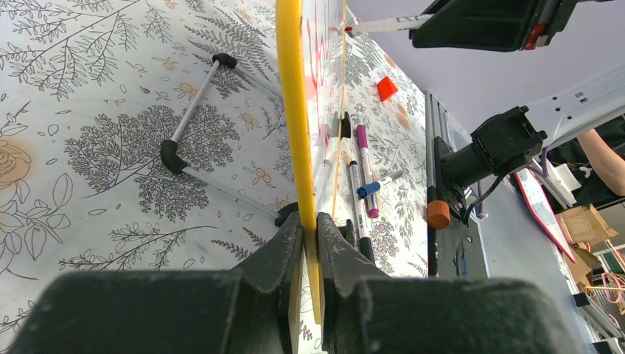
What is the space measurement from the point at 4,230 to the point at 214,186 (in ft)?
0.382

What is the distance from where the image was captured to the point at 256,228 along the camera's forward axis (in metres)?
0.244

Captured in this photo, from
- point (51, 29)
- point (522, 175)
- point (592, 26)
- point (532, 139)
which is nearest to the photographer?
point (51, 29)

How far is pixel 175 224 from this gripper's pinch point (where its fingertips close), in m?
0.103

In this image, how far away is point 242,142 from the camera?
0.923 ft

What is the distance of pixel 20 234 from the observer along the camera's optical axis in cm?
15.2

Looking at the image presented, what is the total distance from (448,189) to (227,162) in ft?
1.291

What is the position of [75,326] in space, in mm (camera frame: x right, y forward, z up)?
(-23, 30, -14)

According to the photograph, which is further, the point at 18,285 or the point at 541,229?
the point at 541,229

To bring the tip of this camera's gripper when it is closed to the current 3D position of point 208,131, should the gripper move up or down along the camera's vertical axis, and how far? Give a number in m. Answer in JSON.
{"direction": "up", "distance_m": 0.059}

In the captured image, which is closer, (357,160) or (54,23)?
(54,23)

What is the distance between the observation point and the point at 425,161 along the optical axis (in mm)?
548

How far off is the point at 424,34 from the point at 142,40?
23.5 centimetres

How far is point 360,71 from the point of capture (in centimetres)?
55.9

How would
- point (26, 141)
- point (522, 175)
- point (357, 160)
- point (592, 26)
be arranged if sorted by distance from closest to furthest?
point (26, 141) < point (357, 160) < point (592, 26) < point (522, 175)

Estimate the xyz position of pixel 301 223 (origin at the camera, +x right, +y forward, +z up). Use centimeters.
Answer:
(-0.5, 12.2, -1.7)

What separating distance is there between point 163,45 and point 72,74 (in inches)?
3.50

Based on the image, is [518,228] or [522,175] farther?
[522,175]

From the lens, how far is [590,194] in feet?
4.331

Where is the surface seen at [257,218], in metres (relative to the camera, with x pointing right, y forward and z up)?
(-0.044, 0.250, -0.030)

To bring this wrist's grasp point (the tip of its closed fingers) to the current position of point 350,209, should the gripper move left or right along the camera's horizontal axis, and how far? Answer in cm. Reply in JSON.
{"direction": "right", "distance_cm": 4.1}

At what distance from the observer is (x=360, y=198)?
0.345 m

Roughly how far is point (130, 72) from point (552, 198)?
1.583 m

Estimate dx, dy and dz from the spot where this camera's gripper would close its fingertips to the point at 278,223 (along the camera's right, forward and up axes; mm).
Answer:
(-26, 109, -16)

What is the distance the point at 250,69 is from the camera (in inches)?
13.52

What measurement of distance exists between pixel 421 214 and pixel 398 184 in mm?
52

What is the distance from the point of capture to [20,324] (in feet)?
0.450
